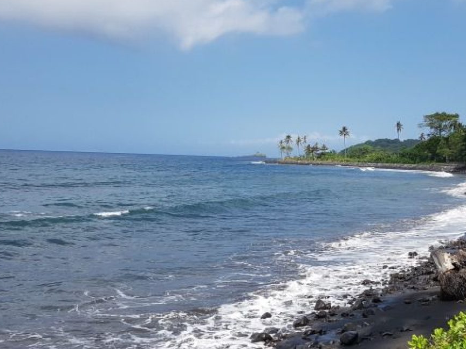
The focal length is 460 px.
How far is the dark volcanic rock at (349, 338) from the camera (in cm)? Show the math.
Opposite edges: (340, 338), (359, 338)
True size ≈ 34.9 cm
Size in the image = 359 − 340 = 19 px
Distance = focal length × true size / size in the image = 460 × 34.9 / 19 = 844.9 cm
